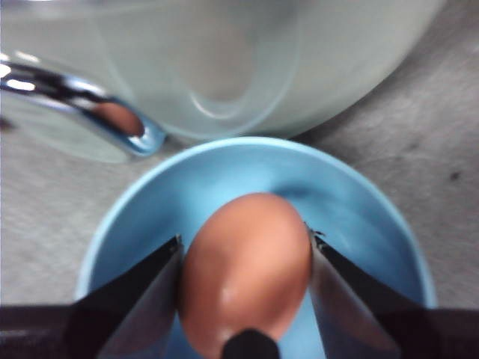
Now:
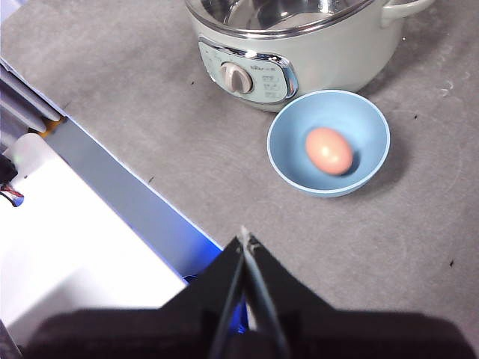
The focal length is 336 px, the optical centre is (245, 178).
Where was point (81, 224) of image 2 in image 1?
out of view
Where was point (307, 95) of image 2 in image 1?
[200, 148]
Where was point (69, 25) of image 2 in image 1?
out of view
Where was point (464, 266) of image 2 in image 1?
out of view
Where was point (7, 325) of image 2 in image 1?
out of view
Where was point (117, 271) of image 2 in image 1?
out of view
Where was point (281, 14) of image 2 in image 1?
out of view
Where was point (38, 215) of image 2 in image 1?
out of view
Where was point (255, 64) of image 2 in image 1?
out of view
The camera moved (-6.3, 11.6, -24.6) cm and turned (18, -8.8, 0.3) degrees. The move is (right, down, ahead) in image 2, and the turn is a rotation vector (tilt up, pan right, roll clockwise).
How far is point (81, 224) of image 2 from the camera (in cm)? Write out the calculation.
Match in image 1: out of view, so can't triangulate
Estimated depth ≈ 43.5 cm
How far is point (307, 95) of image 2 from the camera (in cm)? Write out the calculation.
Match in image 1: (200, 148)
Lens distortion: small
Without the rotation = (200, 148) rotated by (-18, 8.8, -0.3) degrees = (252, 255)
Disparity in y = 255 − 95 = 160 px
Pixels from centre = 255 − 178 = 77 px
Depth = (focal length × move down − pixels from centre × move ahead) / disparity = (336 × 11.6 − 77 × (-24.6)) / 160 = (3897.6 − (-1894.2)) / 160 = 5791.8 / 160 = 36.2 cm
